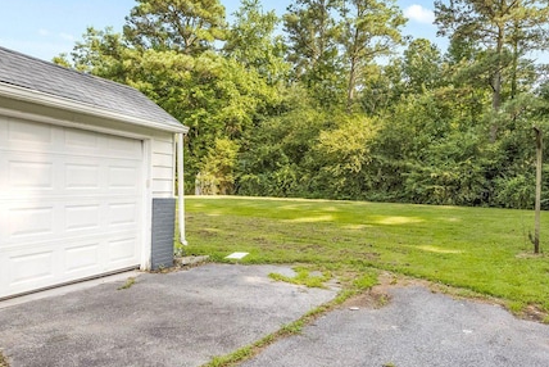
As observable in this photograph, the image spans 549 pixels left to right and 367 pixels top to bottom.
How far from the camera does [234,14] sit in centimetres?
2347

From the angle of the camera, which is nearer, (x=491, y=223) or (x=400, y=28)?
(x=491, y=223)

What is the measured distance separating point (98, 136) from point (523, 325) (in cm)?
491

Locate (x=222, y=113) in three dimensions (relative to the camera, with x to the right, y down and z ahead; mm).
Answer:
(-2745, -3765, 21210)

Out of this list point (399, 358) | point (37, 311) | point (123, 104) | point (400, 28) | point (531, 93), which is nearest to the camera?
point (399, 358)

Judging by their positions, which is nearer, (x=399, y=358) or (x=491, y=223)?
(x=399, y=358)

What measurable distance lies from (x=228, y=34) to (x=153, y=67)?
5627 millimetres

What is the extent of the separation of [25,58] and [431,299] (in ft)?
17.2

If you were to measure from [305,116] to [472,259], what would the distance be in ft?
49.9

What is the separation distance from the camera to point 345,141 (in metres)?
17.9

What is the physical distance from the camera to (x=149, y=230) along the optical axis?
5.40 metres

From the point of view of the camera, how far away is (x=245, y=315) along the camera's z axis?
3680 mm

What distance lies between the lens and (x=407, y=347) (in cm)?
300

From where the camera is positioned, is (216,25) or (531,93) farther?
(216,25)

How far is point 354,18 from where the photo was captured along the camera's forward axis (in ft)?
64.7

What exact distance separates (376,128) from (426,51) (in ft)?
26.9

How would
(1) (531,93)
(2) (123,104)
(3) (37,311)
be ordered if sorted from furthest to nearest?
(1) (531,93) → (2) (123,104) → (3) (37,311)

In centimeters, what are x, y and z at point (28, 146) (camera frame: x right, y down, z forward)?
(-247, -37, 412)

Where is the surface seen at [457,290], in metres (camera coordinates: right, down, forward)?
(2.14, 1.25, 4.47)

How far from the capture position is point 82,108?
433 centimetres

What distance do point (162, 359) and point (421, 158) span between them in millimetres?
16490

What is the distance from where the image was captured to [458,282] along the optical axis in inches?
185

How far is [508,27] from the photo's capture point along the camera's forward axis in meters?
16.1
